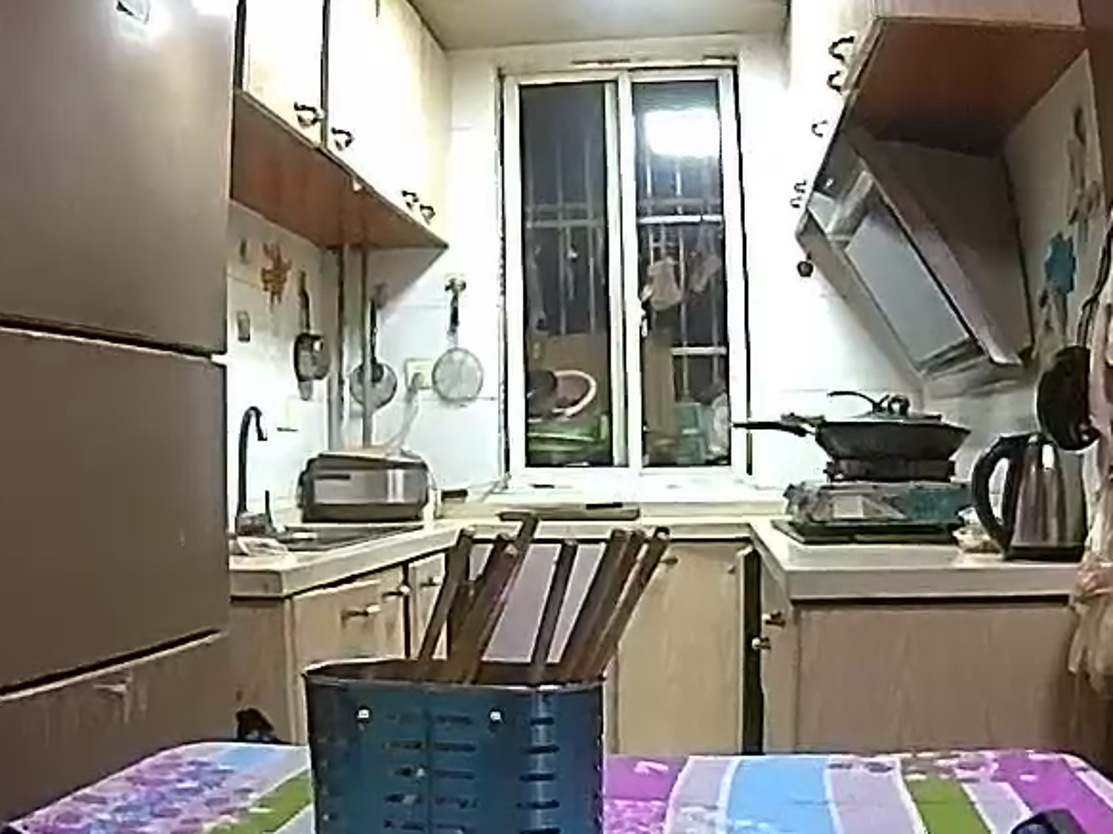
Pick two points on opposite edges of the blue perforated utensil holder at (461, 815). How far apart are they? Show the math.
Real size ≈ 14.1 cm
Edges: (315, 812), (600, 812)
Size in the image = 600 − 315 = 285 px
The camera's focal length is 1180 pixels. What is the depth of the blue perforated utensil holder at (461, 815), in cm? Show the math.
Depth = focal length × real size ÷ size in the image = 1180 × 14.1 ÷ 285 = 58.4 cm
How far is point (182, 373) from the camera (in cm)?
136.9
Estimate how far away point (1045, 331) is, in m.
2.166
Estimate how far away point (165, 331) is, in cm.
132.8
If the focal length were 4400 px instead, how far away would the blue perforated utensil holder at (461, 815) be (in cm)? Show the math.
Depth = focal length × real size ÷ size in the image = 4400 × 14.1 ÷ 285 = 217.7 cm
